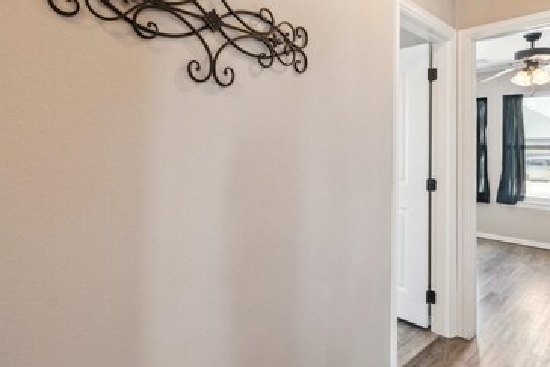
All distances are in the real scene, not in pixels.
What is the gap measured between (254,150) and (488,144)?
537 centimetres

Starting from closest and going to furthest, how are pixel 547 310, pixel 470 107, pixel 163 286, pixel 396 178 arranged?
pixel 163 286
pixel 396 178
pixel 470 107
pixel 547 310

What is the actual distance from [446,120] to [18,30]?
2.50 meters

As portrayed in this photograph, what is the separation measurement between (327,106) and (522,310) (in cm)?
289

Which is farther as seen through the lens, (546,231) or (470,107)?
(546,231)

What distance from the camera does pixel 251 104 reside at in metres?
1.18

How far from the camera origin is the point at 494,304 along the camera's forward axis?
327 cm

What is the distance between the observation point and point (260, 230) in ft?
4.11

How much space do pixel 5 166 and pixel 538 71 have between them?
181 inches

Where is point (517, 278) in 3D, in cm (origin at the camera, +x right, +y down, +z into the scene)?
(260, 99, 394)

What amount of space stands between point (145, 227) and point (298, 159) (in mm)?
659

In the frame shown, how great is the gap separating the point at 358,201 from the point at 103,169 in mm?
1208

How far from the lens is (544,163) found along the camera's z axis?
508 centimetres

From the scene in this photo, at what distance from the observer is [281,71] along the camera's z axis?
1.27 m

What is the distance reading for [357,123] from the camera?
1662mm

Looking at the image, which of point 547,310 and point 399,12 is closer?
point 399,12

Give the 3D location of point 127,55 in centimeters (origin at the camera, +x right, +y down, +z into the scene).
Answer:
(-40, -35, 87)

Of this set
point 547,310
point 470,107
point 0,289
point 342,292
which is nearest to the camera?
point 0,289

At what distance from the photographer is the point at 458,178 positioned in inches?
98.3

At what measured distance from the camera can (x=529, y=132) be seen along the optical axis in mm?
5093

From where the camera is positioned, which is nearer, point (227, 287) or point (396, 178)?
point (227, 287)

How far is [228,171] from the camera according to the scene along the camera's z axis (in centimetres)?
113

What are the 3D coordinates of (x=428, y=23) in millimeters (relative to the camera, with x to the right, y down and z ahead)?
(970, -1041, 2143)
